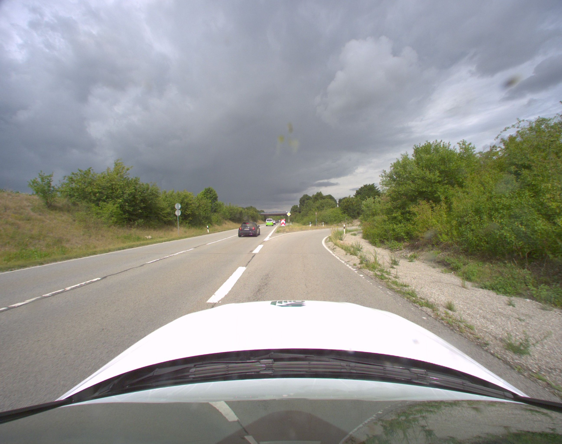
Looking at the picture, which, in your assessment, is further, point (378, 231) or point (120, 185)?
point (120, 185)

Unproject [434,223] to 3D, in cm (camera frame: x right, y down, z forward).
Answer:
(641, 11, 900)

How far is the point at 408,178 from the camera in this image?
1169 centimetres

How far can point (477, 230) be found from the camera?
22.2ft

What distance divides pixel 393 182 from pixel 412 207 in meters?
2.73

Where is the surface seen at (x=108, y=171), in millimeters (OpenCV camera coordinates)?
(-17322, -4763, 20697)

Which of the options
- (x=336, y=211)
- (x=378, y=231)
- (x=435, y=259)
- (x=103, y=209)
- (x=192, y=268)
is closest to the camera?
(x=192, y=268)

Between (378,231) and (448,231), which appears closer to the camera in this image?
(448,231)

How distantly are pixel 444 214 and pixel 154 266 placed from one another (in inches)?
507

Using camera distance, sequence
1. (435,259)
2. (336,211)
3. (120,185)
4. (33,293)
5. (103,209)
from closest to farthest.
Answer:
(33,293) → (435,259) → (103,209) → (120,185) → (336,211)

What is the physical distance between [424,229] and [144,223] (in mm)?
23968

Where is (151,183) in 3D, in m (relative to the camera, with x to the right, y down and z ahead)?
(-15.76, -4.37, 24.92)

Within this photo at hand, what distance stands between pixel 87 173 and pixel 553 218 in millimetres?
26232

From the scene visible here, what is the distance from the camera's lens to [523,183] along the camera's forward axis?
696 centimetres

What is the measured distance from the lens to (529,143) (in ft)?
24.5

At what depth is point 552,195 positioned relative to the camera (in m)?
5.70

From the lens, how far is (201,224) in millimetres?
35045

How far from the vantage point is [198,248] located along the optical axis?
38.5 feet

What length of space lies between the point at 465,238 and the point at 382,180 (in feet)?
24.0

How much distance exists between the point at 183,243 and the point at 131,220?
363 inches

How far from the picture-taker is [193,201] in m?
30.5

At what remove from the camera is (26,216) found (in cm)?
1280
